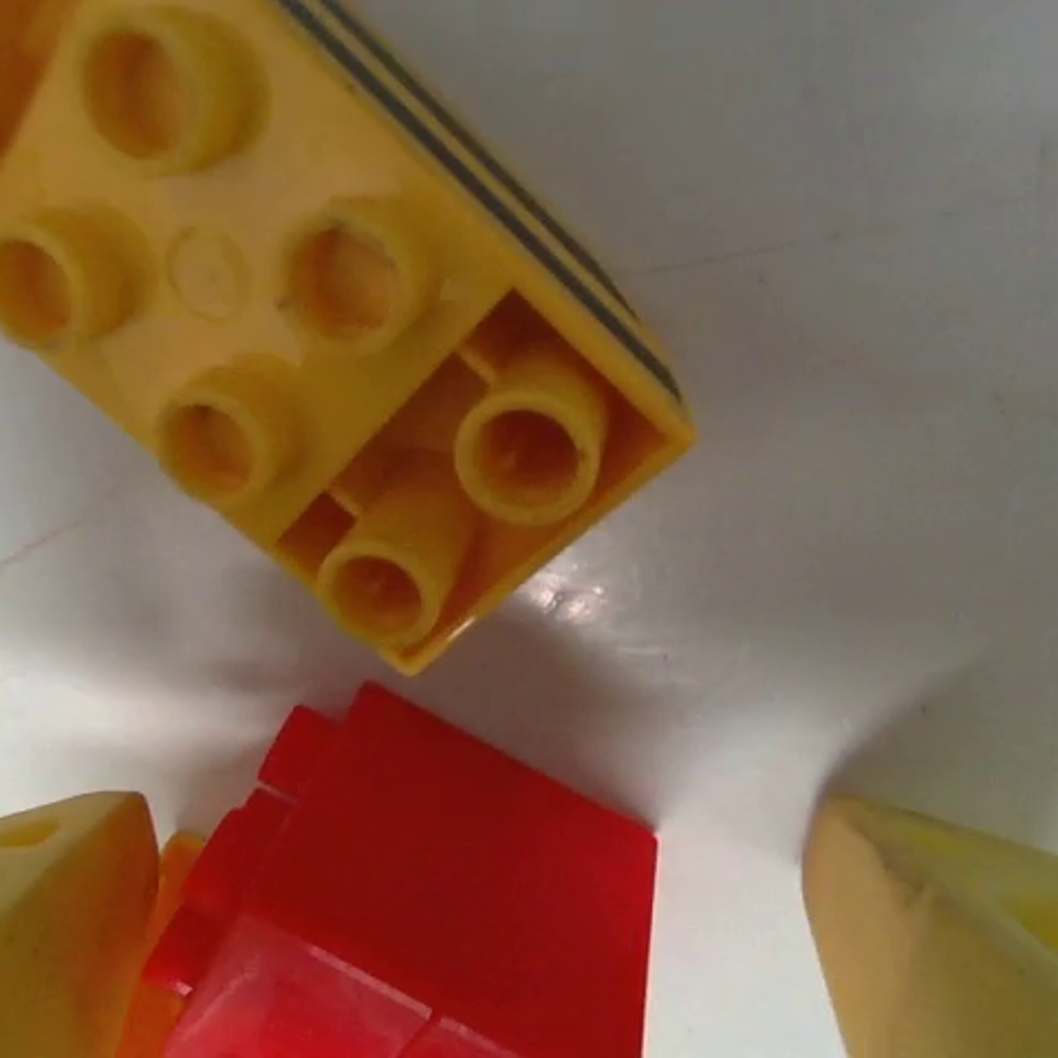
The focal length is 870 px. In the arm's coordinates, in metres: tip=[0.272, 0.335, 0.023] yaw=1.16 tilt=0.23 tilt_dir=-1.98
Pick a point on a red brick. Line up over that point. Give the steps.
Red brick: at (433, 860)
Going straight down, the gripper lands at: (484, 838)
Error right in the image ≈ -0.003 m
Error up in the image ≈ 0.007 m (measured in the arm's xy plane; from this camera angle, the point appears below the landing spot)
Image right, in the arm's axes = (cos(yaw), sin(yaw)) = (cos(1.16), sin(1.16)) = (0.399, 0.917)
Image up, in the arm's axes = (-sin(yaw), cos(yaw)) = (-0.917, 0.399)
Move = error right · image right + error up · image up = -0.003 · (0.399, 0.917) + 0.007 · (-0.917, 0.399) = (-0.008, 0.000) m
Target = tip + move = (0.272, 0.335) + (-0.008, 0.000) = (0.264, 0.335) m
Length of the move = √((-0.008)² + 0.000²) = 0.008 m
Lined up before the move (within 0.02 m)? 0.008 < 0.02, so yes
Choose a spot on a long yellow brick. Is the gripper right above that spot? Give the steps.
Long yellow brick: at (234, 309)
Going straight down, the gripper lands at: (484, 838)
Error right in the image ≈ -0.015 m
Error up in the image ≈ 0.059 m
Image right, in the arm's axes = (cos(yaw), sin(yaw)) = (cos(1.16), sin(1.16)) = (0.399, 0.917)
Image up, in the arm's axes = (-sin(yaw), cos(yaw)) = (-0.917, 0.399)
Move = error right · image right + error up · image up = -0.015 · (0.399, 0.917) + 0.059 · (-0.917, 0.399) = (-0.060, 0.010) m
Target = tip + move = (0.272, 0.335) + (-0.060, 0.010) = (0.212, 0.345) m
Length of the move = √((-0.060)² + 0.010²) = 0.061 m
Lined up (within 0.02 m)? 0.061 ≥ 0.02, so no
